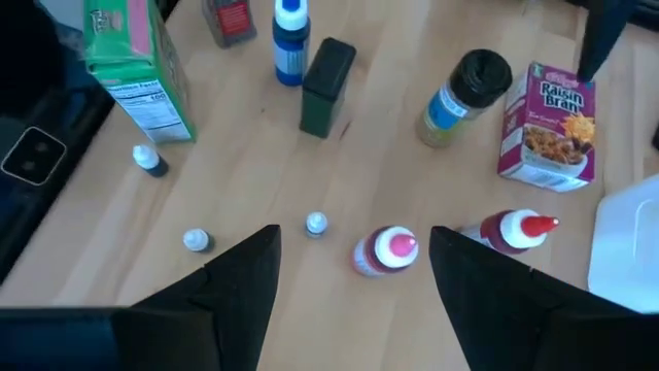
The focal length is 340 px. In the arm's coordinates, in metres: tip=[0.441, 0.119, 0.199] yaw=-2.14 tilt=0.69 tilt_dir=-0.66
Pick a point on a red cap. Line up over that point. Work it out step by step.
Red cap: pixel (536, 225)
Where the gripper would land: (323, 277)
Offset right in the picture ~ 0.142 m
Offset up in the picture ~ 0.030 m
Picture right, in the arm's axes = (cos(yaw), sin(yaw)) = (cos(-2.14), sin(-2.14)) = (-0.539, -0.842)
Picture up, in the arm's axes = (-sin(yaw), cos(yaw)) = (0.842, -0.539)
Move = offset right * picture right + offset up * picture up = 0.142 * (-0.539, -0.842) + 0.030 * (0.842, -0.539) = (-0.051, -0.136) m
Target = tip + move = (0.441, 0.119) + (-0.051, -0.136) = (0.390, -0.017) m
Distance to move = sqrt((-0.051)**2 + (-0.136)**2) = 0.145 m
Lined up to begin with (within 0.02 m)? 0.145 >= 0.02, so no
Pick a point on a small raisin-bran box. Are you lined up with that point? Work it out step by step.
Small raisin-bran box: pixel (548, 138)
Where the gripper would land: (323, 277)
Offset right in the picture ~ 0.219 m
Offset up in the picture ~ 0.132 m
Picture right, in the arm's axes = (cos(yaw), sin(yaw)) = (cos(-2.14), sin(-2.14)) = (-0.539, -0.842)
Picture up, in the arm's axes = (-sin(yaw), cos(yaw)) = (0.842, -0.539)
Move = offset right * picture right + offset up * picture up = 0.219 * (-0.539, -0.842) + 0.132 * (0.842, -0.539) = (-0.007, -0.256) m
Target = tip + move = (0.441, 0.119) + (-0.007, -0.256) = (0.434, -0.137) m
Distance to move = sqrt((-0.007)**2 + (-0.256)**2) = 0.256 m
Lined up (within 0.02 m)? 0.256 >= 0.02, so no
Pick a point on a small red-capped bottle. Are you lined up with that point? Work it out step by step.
Small red-capped bottle: pixel (513, 231)
Where the gripper would land: (323, 277)
Offset right in the picture ~ 0.133 m
Offset up in the picture ~ 0.028 m
Picture right, in the arm's axes = (cos(yaw), sin(yaw)) = (cos(-2.14), sin(-2.14)) = (-0.539, -0.842)
Picture up, in the arm's axes = (-sin(yaw), cos(yaw)) = (0.842, -0.539)
Move = offset right * picture right + offset up * picture up = 0.133 * (-0.539, -0.842) + 0.028 * (0.842, -0.539) = (-0.048, -0.127) m
Target = tip + move = (0.441, 0.119) + (-0.048, -0.127) = (0.393, -0.008) m
Distance to move = sqrt((-0.048)**2 + (-0.127)**2) = 0.136 m
Lined up (within 0.02 m)? 0.136 >= 0.02, so no
